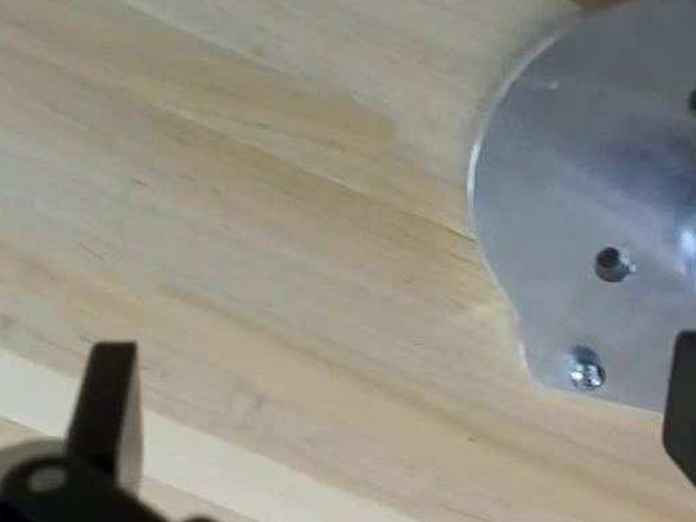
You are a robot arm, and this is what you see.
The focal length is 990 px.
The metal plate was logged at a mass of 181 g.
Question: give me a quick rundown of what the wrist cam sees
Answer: The camera is looking at a pale wooden surface with visible grain running diagonally. A shiny grey metal plate with a rounded edge sits at the right, partly cut off by the frame. Dark gripper fingers show at the lower left and right edges.

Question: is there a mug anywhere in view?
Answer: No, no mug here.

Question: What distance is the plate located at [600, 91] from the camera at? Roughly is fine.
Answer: The distance from the camera to the plate located at [600, 91] is 15 in.

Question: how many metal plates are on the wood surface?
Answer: There is one metal plate.

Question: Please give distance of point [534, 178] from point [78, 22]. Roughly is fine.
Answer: The 3D distance between point [534, 178] and point [78, 22] comes to 8 in.

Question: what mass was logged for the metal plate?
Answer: The metal plate was logged at 181 g.

